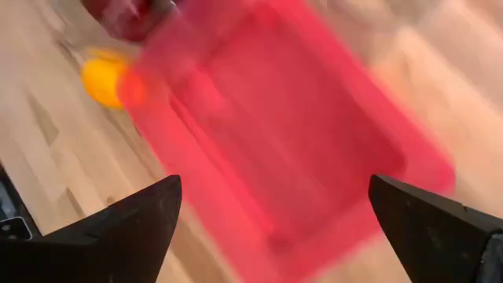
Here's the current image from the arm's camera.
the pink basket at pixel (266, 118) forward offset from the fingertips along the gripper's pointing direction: 17.2 centimetres
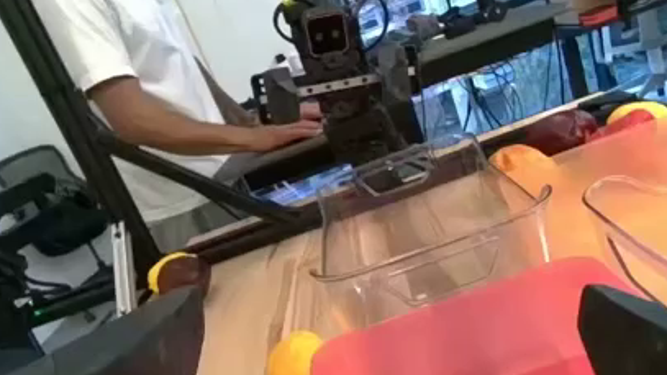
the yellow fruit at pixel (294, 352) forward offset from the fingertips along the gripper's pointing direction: 22.6 centimetres
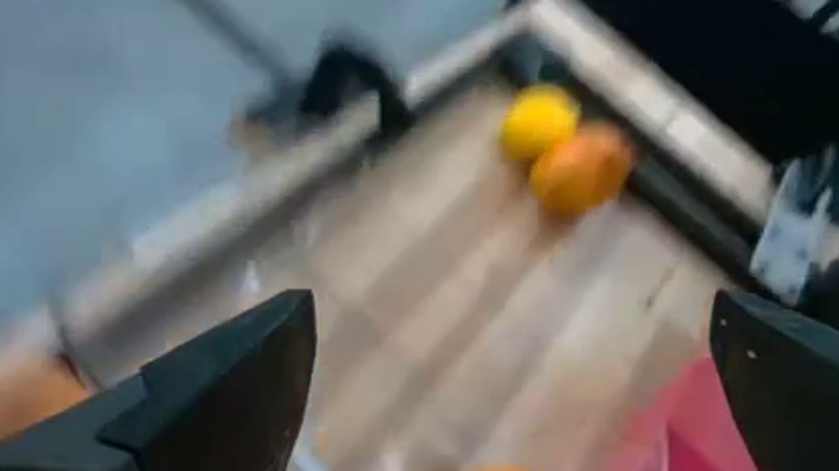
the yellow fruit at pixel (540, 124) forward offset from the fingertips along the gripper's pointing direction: 42.7 centimetres
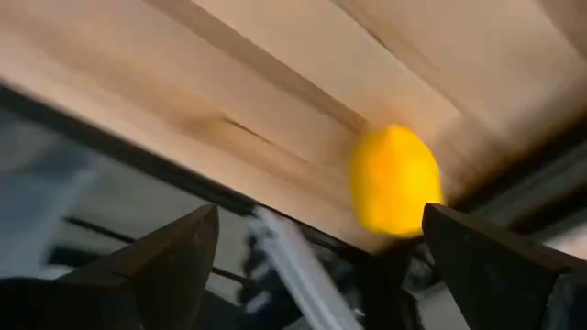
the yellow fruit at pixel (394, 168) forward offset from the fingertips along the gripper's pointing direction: 5.3 centimetres
